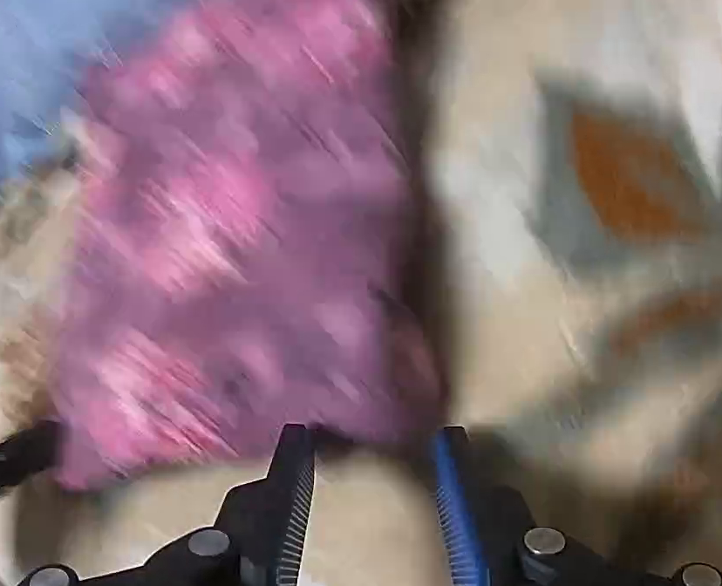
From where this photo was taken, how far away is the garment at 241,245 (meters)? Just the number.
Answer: 0.150
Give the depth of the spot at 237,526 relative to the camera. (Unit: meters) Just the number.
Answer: 0.083
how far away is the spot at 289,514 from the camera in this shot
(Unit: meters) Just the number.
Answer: 0.088
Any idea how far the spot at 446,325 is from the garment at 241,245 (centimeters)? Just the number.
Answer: 6.2
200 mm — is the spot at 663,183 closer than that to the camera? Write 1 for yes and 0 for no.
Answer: 1
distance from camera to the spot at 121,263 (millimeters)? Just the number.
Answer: 190
